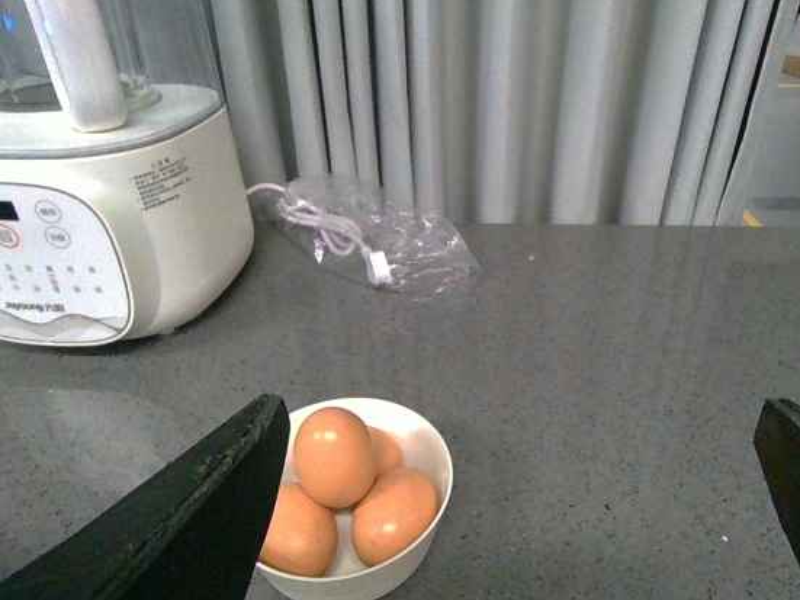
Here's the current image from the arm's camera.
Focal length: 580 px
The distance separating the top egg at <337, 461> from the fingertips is 203 mm.
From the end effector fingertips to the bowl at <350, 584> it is 205 mm.
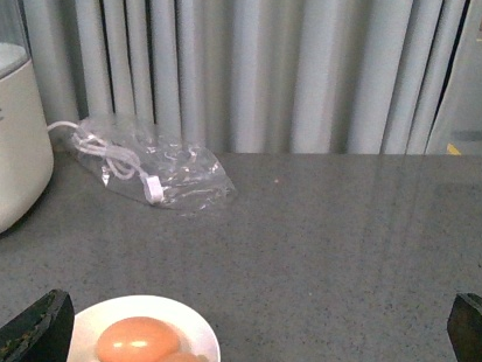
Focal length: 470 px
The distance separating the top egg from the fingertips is 242 mm.
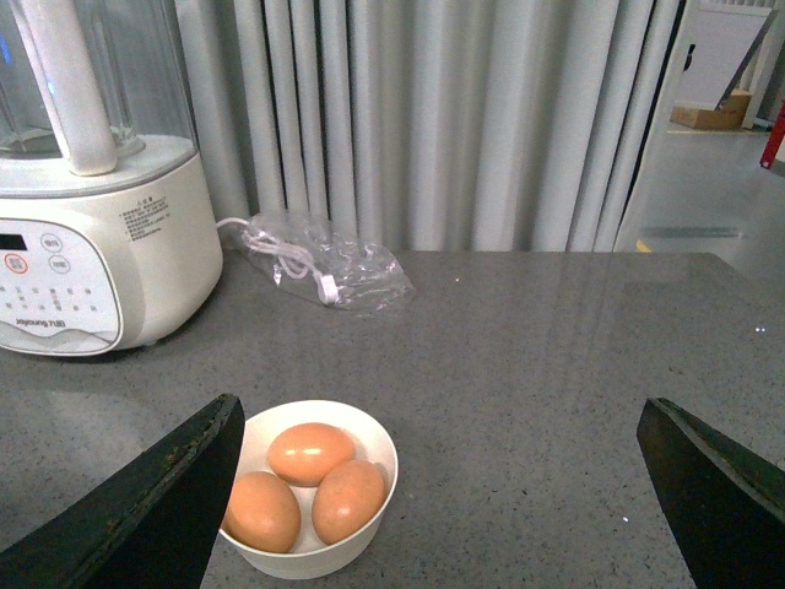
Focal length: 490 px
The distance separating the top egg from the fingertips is 242 mm.
